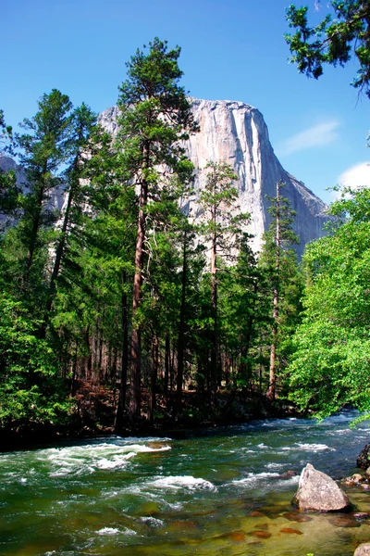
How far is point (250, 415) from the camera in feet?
93.1

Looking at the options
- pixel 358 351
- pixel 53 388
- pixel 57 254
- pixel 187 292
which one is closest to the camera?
pixel 358 351

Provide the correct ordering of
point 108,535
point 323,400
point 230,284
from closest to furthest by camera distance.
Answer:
point 108,535 → point 323,400 → point 230,284

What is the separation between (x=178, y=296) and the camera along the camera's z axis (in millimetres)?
25172

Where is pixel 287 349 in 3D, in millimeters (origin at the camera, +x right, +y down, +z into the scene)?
(7788, 5462, 30672)

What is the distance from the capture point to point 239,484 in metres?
10.1

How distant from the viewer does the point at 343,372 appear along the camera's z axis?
1251 centimetres

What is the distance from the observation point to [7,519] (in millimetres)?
7402

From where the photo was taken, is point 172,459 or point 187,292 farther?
point 187,292

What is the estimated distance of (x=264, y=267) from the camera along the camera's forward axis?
31.9m

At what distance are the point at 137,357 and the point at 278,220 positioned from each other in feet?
67.9

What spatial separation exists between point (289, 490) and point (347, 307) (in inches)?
199

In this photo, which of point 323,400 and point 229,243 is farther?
point 229,243

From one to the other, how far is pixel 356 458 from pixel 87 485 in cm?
892

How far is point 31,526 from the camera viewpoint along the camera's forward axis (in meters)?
7.02

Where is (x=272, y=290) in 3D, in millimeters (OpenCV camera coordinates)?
(7037, 1005, 32406)

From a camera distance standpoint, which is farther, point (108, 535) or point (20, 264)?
point (20, 264)

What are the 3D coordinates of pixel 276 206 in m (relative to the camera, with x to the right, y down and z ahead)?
(7.91, -6.23, 34.97)

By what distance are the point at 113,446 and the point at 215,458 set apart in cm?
441

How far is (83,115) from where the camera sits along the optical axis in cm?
2022

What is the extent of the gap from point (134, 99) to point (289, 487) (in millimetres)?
18660

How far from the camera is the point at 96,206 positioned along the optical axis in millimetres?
20625

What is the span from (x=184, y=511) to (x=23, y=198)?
14643 millimetres
